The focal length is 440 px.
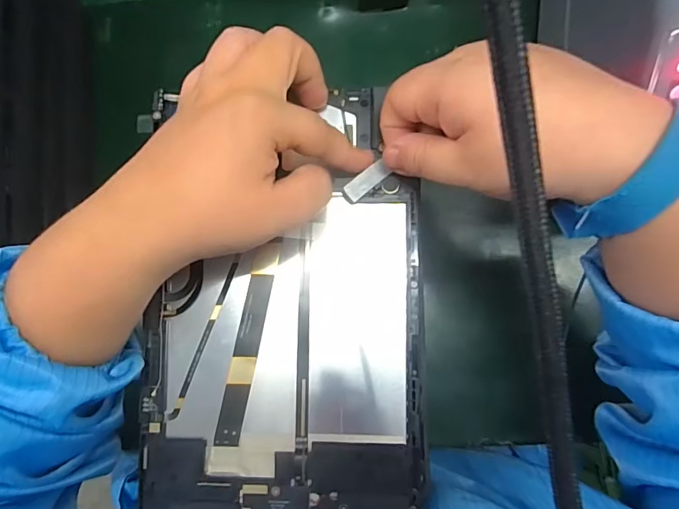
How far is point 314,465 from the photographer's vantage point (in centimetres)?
21.9

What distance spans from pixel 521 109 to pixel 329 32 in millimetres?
351

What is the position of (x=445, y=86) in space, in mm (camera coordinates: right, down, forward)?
(43, -70, 200)

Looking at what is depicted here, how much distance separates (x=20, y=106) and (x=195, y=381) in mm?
205

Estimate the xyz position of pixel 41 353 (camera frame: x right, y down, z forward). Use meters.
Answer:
(-0.134, 0.044, 0.178)

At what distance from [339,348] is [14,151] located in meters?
0.229

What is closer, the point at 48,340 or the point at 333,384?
the point at 48,340

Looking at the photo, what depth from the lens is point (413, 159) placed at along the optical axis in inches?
8.83

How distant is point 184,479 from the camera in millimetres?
212

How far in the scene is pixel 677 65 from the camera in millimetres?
237

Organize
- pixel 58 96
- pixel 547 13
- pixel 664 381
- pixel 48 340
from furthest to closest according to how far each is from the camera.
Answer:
pixel 547 13 → pixel 58 96 → pixel 664 381 → pixel 48 340

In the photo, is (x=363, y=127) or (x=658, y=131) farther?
(x=363, y=127)

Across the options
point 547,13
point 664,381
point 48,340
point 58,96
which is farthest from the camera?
point 547,13

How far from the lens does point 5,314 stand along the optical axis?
0.175m

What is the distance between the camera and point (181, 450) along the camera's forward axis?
21.6cm

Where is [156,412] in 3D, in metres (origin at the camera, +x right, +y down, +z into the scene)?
(-0.100, 0.085, 0.219)

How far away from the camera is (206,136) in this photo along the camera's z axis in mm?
189

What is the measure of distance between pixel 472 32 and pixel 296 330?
11.33 inches

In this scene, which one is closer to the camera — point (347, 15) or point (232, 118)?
point (232, 118)

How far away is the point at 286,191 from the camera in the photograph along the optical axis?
19.3 centimetres

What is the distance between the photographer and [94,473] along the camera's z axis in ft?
0.751

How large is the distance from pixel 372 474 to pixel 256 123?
181mm

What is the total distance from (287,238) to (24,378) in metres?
0.140
